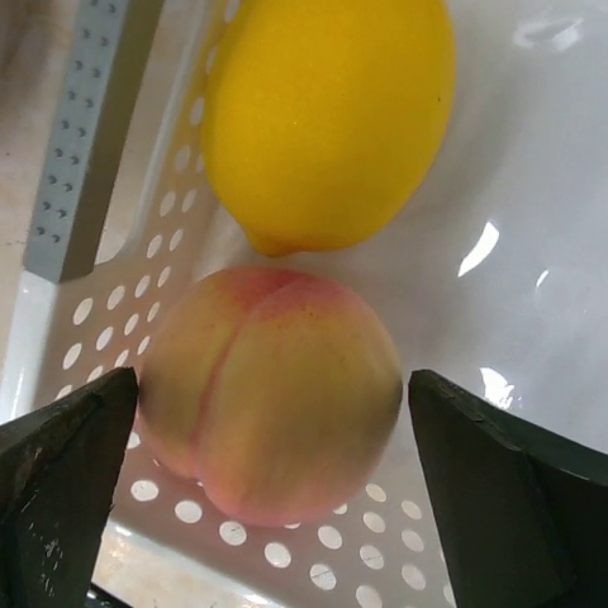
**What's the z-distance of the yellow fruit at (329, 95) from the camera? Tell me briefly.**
The estimated depth of the yellow fruit at (329, 95) from the camera is 11.4 centimetres.

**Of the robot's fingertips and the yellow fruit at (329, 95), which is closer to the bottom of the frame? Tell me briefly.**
The robot's fingertips are nearer the bottom of the frame than the yellow fruit at (329, 95).

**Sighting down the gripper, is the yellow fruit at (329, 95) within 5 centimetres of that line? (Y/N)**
N

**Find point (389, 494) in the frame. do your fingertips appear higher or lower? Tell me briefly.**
The fingertips are higher in the frame.

